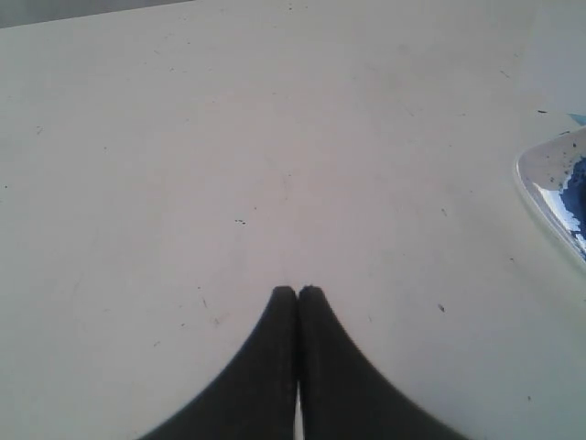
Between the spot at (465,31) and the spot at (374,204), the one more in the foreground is the spot at (374,204).
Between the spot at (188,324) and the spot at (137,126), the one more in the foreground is the spot at (188,324).
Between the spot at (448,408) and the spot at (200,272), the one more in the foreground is the spot at (448,408).
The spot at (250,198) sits 32.3 cm from the camera.
